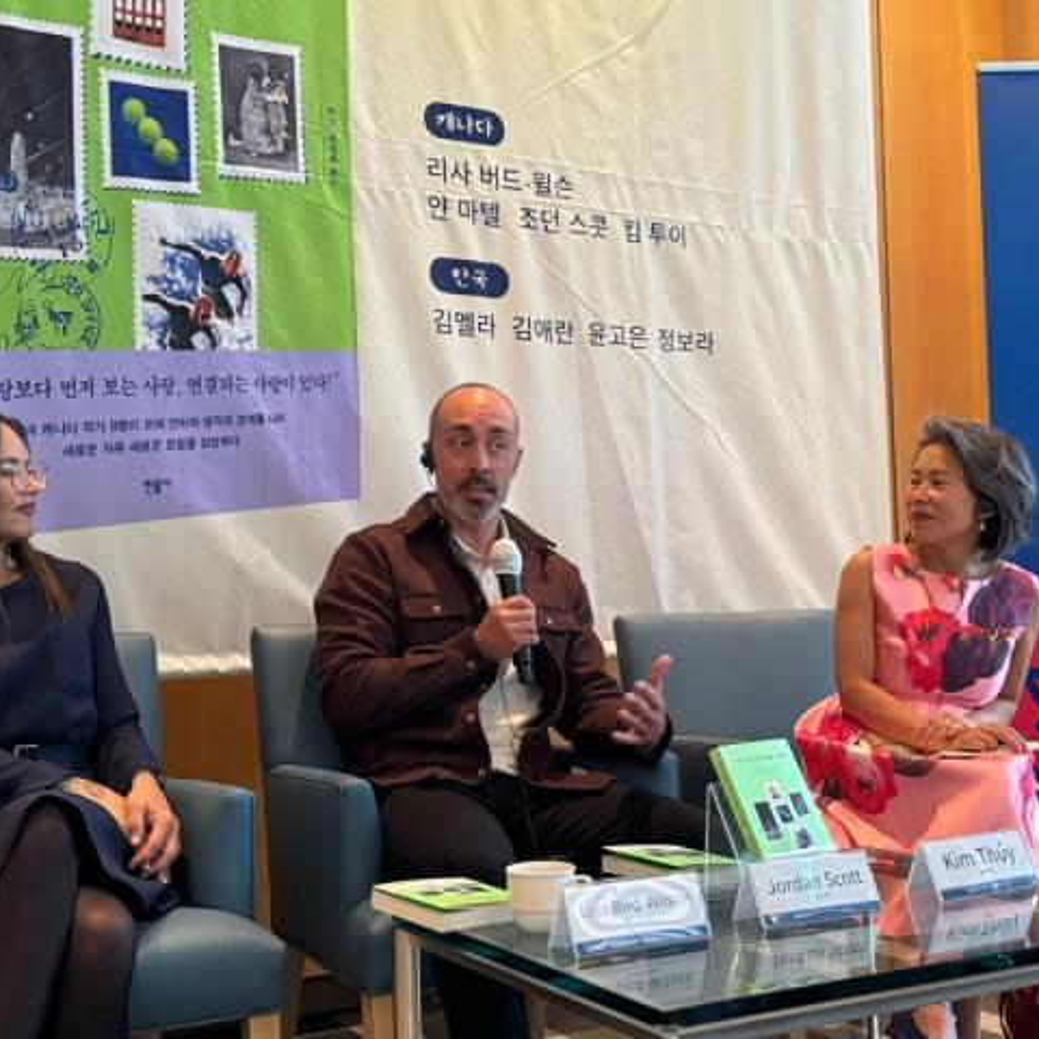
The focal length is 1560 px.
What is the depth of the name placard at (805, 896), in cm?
196.2
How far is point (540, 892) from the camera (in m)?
1.90
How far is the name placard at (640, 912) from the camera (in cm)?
183.1
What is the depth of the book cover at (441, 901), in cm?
202.3
